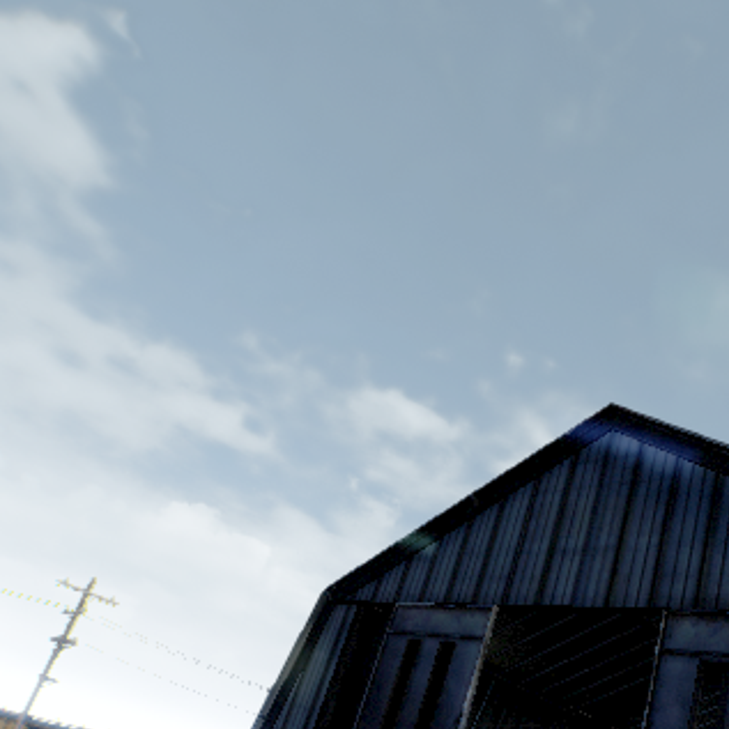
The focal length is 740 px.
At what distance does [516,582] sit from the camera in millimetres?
20407

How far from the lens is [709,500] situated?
17.0 metres

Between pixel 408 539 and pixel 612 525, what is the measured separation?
27.8 ft

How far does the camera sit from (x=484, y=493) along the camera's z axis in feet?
77.9

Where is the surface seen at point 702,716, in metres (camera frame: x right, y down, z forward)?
(17.79, 18.70, 33.90)

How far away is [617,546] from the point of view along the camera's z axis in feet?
60.2

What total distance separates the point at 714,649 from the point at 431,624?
9608 mm

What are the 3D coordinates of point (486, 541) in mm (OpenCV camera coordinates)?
(3938, 5822, 22480)

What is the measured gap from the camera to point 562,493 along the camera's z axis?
69.4 feet

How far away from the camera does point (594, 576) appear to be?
60.2 ft

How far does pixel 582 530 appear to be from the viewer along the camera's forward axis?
1963 cm

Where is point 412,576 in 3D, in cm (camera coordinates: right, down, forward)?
(172, 744, 2432)

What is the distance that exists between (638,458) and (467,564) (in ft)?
21.2

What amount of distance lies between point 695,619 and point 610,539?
380 centimetres

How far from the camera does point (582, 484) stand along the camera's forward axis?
2073cm

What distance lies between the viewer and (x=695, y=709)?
45.4 ft
